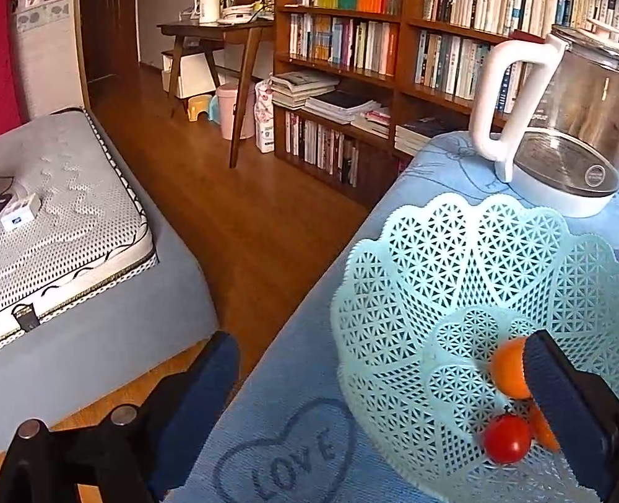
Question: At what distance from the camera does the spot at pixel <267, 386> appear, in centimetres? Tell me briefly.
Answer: Roughly 20.9 cm from the viewpoint.

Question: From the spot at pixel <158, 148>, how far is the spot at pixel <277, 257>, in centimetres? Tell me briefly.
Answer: They're about 136.9 cm apart.

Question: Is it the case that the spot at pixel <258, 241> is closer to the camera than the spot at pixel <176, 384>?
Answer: no

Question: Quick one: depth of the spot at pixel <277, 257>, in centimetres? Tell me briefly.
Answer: Close to 144.6 cm.

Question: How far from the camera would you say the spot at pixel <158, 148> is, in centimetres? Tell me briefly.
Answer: 227.2 cm or so.

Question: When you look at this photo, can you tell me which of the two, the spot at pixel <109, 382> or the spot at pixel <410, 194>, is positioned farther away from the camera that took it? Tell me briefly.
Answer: My answer is the spot at pixel <109, 382>.

